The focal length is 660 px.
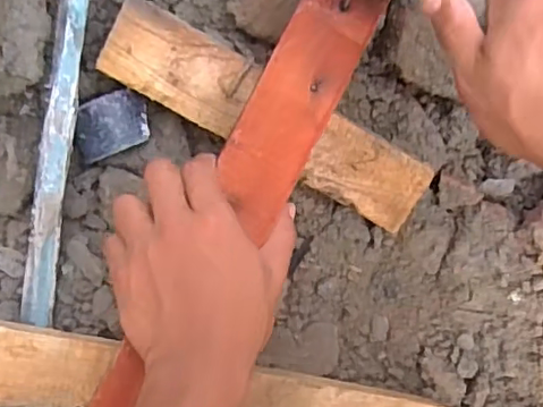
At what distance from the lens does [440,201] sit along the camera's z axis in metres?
0.524

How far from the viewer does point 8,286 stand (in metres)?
0.474

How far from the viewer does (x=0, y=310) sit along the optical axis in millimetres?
454

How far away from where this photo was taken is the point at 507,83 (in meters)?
0.322

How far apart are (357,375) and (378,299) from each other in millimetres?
61

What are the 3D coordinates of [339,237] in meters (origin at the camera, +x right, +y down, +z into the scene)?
(0.053, 0.027, 0.518)

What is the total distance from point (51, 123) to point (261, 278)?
17.7 cm

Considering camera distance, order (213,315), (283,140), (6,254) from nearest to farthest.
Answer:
(213,315) → (283,140) → (6,254)

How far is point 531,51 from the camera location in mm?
319

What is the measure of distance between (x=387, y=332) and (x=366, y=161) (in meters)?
0.138

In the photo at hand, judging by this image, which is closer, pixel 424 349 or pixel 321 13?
pixel 321 13

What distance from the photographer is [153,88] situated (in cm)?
46.5

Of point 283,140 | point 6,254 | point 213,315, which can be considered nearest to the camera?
point 213,315

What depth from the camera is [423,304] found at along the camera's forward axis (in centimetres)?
51.5

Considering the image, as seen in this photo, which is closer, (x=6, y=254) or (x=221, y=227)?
(x=221, y=227)

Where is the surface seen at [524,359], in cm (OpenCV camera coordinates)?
(19.5, 12.1, 50.5)

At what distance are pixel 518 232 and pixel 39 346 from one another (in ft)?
1.191

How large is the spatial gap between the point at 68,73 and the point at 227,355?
21.4 cm

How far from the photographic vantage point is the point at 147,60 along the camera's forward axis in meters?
0.459

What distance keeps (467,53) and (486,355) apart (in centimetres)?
26.3

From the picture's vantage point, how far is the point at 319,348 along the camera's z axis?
19.77 inches

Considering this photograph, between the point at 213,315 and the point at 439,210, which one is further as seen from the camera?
the point at 439,210

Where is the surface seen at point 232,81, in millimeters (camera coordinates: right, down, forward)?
(-27, -86, 462)
